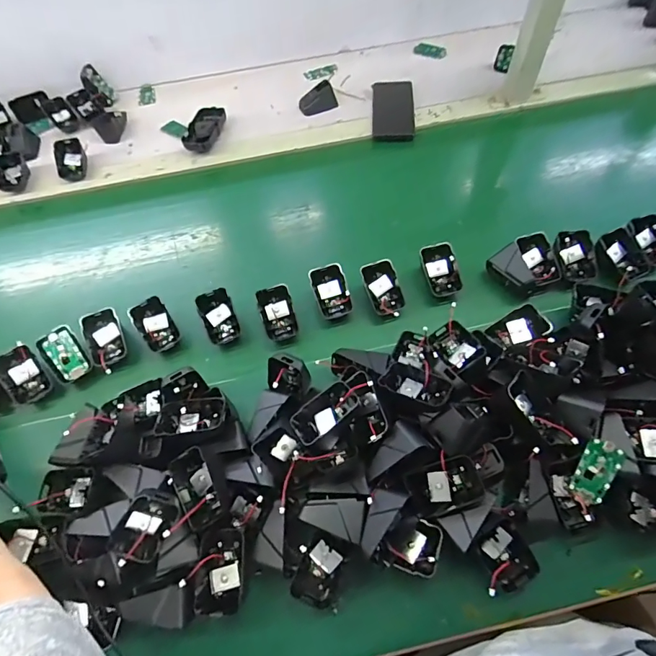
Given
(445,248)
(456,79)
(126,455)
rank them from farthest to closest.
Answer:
(456,79) > (445,248) > (126,455)

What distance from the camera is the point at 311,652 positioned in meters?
0.386

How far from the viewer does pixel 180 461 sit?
1.351 feet

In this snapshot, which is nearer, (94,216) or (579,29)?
(94,216)

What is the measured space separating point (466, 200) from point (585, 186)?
7.25 inches

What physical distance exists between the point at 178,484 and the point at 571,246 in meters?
0.550

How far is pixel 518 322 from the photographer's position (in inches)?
19.58

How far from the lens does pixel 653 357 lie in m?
0.454

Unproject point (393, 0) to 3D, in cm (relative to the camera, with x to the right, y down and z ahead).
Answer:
(12.7, -63.2, 80.4)

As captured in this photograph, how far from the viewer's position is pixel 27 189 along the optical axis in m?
0.701

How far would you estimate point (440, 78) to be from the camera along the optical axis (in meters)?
0.801

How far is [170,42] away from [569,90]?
84.4 centimetres

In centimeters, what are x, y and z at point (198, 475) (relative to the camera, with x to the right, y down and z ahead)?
(-12.7, 14.4, 40.7)

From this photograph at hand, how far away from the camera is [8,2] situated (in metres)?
0.727

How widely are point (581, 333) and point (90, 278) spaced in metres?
0.648

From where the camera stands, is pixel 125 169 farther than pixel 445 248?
Yes

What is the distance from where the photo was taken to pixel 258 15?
2.758 ft

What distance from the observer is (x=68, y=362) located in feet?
1.695

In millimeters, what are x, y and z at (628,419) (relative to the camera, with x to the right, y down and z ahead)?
(306, 94, 424)

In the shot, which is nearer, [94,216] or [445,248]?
[445,248]

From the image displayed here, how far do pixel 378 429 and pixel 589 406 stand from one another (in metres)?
0.204

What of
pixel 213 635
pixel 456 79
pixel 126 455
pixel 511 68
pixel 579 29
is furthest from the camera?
pixel 579 29

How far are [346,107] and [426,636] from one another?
806 millimetres
